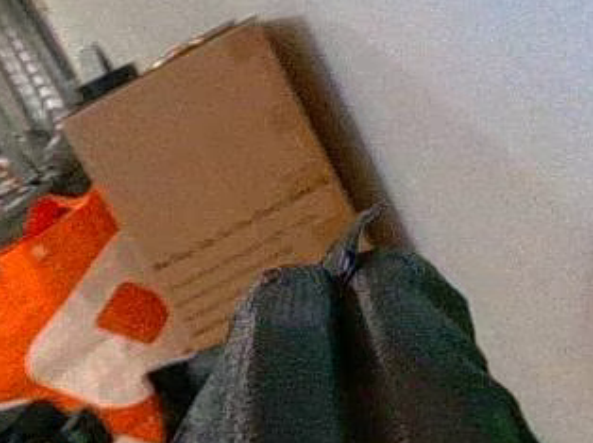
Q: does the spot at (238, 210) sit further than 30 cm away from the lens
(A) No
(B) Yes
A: (B) Yes
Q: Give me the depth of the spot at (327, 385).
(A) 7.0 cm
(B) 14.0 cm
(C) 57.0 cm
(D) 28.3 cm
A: (A) 7.0 cm
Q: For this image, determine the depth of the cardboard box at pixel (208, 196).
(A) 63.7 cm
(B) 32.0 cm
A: (A) 63.7 cm
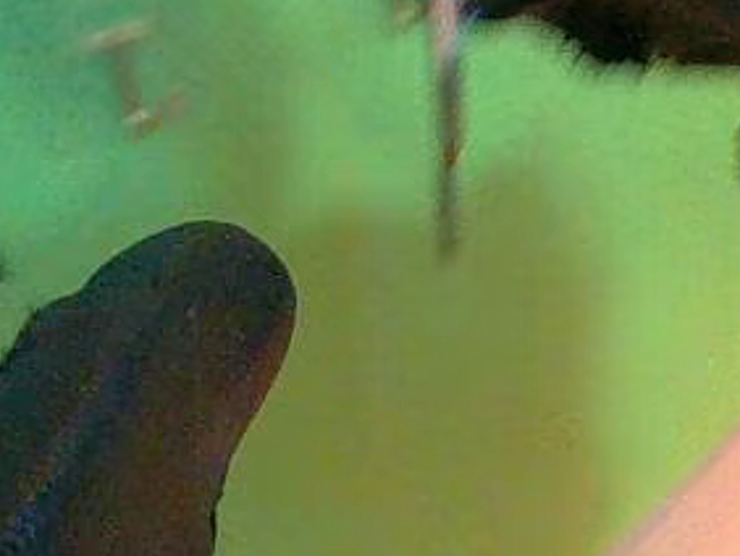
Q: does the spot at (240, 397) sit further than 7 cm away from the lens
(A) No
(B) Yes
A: (B) Yes
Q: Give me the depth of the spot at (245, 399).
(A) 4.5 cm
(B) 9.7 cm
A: (B) 9.7 cm
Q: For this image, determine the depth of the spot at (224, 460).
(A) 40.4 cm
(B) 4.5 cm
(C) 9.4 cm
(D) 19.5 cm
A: (C) 9.4 cm
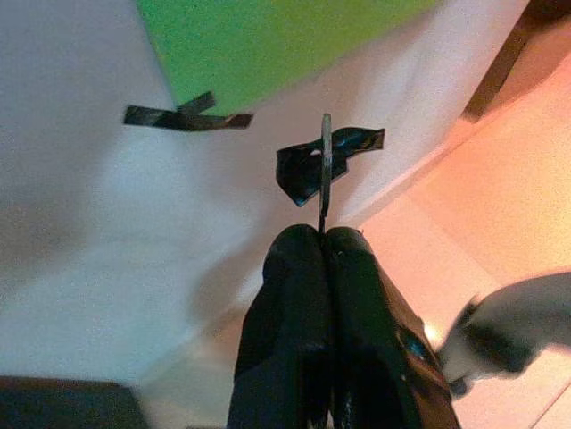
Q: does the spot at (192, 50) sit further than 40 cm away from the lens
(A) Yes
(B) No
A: (B) No
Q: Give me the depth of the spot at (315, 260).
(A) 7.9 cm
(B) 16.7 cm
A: (A) 7.9 cm
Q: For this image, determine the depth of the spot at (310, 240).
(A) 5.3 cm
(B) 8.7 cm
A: (B) 8.7 cm
